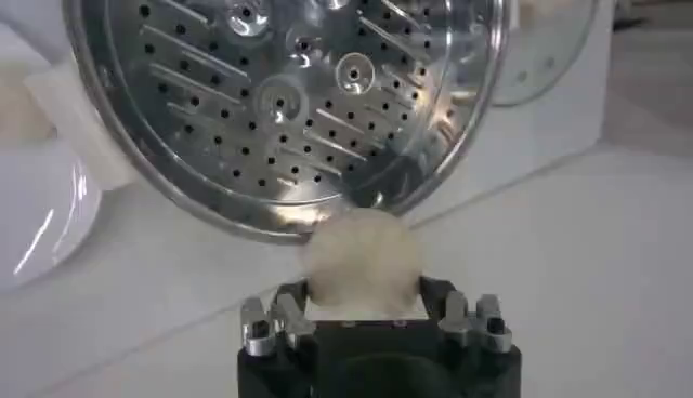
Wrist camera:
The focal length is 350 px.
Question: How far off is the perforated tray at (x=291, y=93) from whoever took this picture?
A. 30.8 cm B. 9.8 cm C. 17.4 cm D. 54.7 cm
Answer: A. 30.8 cm

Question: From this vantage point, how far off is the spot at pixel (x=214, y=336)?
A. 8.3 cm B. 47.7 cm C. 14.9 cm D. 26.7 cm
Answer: B. 47.7 cm

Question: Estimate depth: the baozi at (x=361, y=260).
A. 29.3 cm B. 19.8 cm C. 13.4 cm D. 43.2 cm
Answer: B. 19.8 cm

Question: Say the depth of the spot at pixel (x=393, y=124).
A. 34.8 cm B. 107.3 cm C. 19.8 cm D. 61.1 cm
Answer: A. 34.8 cm

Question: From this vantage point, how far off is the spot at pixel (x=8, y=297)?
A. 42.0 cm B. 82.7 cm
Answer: A. 42.0 cm

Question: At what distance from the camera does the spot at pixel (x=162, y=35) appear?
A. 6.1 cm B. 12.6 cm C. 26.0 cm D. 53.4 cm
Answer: C. 26.0 cm

